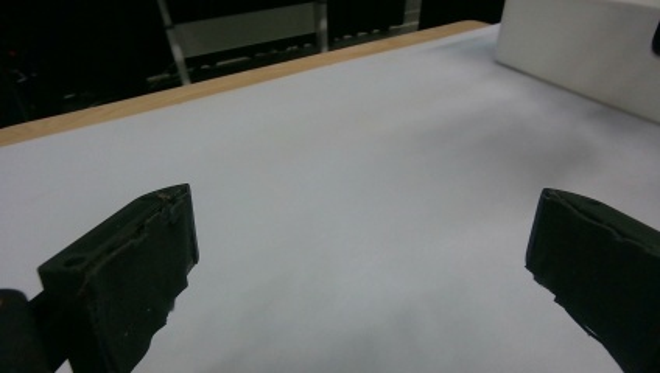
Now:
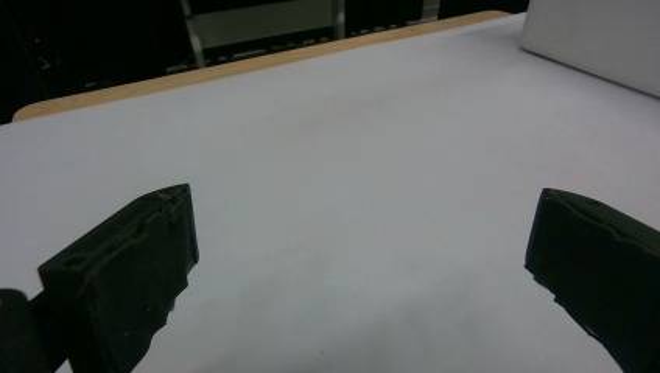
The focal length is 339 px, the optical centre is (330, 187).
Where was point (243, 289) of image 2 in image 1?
[220, 329]
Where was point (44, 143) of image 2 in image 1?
[14, 174]
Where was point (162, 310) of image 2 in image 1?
on the gripper
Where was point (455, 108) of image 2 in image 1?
[433, 125]
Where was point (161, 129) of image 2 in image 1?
[137, 156]
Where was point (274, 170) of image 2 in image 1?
[253, 197]
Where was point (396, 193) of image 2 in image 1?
[374, 218]
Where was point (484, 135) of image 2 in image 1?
[462, 154]
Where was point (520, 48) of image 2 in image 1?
[495, 62]
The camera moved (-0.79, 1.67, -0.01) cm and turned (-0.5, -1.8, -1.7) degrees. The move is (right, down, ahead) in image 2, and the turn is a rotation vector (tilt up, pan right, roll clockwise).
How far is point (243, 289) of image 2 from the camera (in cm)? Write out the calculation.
Same point in image 1: (220, 329)
Lens distortion: small
Without the rotation = (220, 329) rotated by (0.5, 1.8, 1.7) degrees = (228, 321)
Shift in y = 321 - 289 = 32 px
Pixels from centre = 321 - 187 = 134 px
Depth = (focal length × move down - pixels from centre × move ahead) / shift = (339 × 1.67 - 134 × (-0.01)) / 32 = (566.13 - (-1.34)) / 32 = 567.47 / 32 = 17.7 cm
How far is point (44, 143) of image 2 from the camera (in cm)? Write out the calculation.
Same point in image 1: (14, 174)
Lens distortion: small
Without the rotation = (14, 174) rotated by (0.5, 1.8, 1.7) degrees = (34, 162)
Shift in y = 162 - 143 = 19 px
Pixels from centre = 162 - 187 = -25 px
Depth = (focal length × move down - pixels from centre × move ahead) / shift = (339 × 1.67 - (-25) × (-0.01)) / 19 = (566.13 - 0.25) / 19 = 565.88 / 19 = 29.8 cm
